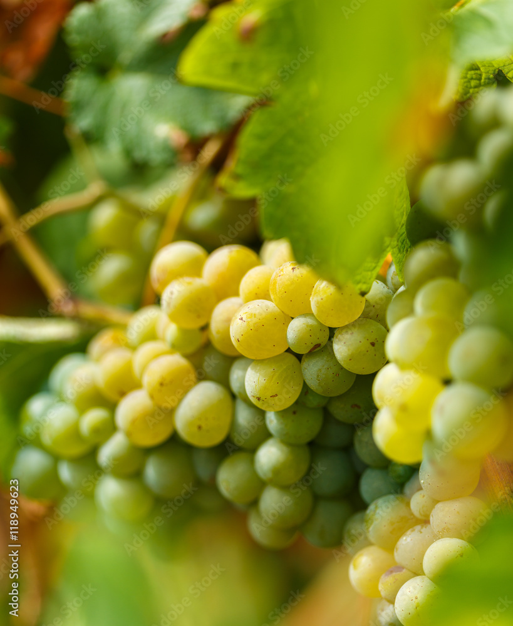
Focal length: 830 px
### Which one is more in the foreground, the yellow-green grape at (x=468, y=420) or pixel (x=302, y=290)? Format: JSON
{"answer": "yellow-green grape at (x=468, y=420)"}

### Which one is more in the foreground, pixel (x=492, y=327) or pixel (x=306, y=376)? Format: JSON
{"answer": "pixel (x=492, y=327)"}

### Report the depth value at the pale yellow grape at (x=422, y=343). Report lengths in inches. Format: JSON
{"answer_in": 6}

